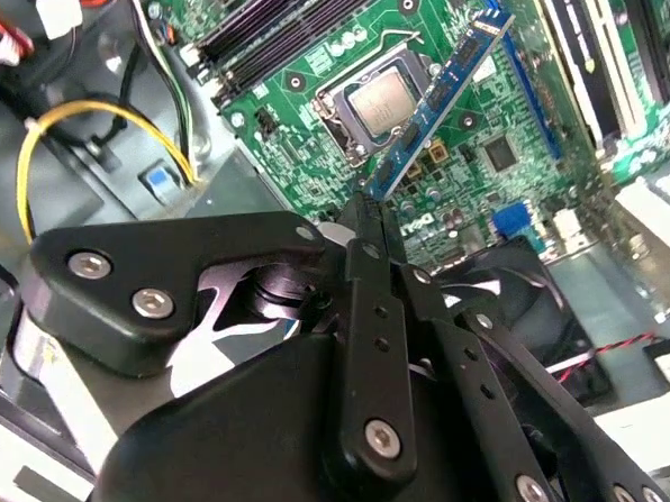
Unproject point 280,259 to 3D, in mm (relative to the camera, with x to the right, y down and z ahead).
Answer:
(-13, 2, 109)

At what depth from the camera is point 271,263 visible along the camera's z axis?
4.24 inches

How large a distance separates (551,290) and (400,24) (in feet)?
0.531

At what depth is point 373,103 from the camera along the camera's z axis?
0.261 meters

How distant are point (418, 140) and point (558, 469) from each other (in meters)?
0.124

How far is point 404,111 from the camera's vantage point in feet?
0.860

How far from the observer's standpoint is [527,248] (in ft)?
0.788

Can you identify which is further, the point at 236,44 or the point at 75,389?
the point at 236,44

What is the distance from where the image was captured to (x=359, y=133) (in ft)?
0.889

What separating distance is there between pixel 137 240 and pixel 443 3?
22.2 centimetres

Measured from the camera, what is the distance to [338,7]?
0.780ft

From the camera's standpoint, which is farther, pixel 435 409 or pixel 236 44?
pixel 236 44

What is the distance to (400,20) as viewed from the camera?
0.242 metres

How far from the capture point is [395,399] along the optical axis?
0.074m

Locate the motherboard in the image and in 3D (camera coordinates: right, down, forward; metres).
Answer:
(302,130), at (-0.020, -0.075, 0.278)

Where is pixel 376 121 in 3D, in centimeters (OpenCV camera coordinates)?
(2.5, -7.7, 26.7)

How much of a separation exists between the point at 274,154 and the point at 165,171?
8.2 cm

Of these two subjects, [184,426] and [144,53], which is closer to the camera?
[184,426]
